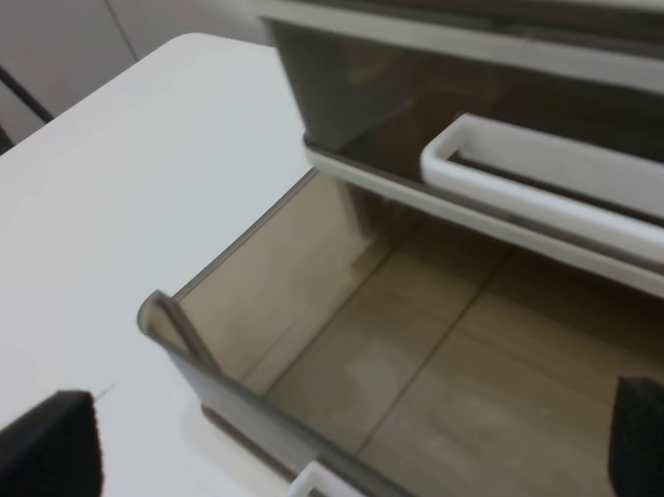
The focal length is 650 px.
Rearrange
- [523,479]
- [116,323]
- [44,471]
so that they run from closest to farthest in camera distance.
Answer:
[44,471] → [523,479] → [116,323]

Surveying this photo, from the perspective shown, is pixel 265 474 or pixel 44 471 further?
pixel 265 474

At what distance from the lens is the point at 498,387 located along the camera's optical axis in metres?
0.35

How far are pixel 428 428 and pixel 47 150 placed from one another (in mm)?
483

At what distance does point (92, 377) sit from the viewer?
1.397 feet

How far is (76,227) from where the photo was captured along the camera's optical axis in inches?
21.40

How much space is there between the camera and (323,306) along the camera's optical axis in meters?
0.42

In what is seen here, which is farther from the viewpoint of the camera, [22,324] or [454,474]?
[22,324]

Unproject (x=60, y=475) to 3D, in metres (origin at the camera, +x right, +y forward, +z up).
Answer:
(-0.042, 0.102, -0.035)

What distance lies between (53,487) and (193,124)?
0.54 meters

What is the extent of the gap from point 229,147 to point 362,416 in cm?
30.2

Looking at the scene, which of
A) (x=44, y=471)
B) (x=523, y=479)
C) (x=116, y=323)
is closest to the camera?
(x=44, y=471)

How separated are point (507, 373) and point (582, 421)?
45 mm

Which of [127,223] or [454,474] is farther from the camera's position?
[127,223]

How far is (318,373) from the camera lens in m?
0.38

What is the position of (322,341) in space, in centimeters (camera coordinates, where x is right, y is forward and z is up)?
(-0.6, 40.0, -5.8)

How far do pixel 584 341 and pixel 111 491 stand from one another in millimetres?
274

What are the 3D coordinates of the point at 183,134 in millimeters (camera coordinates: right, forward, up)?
(-138, 606, 106)

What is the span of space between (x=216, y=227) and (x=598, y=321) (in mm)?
280

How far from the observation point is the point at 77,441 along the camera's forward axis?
10.8 centimetres

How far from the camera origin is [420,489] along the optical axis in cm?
32.1

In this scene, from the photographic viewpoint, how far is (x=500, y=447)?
32.7cm

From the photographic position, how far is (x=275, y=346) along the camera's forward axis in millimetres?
401
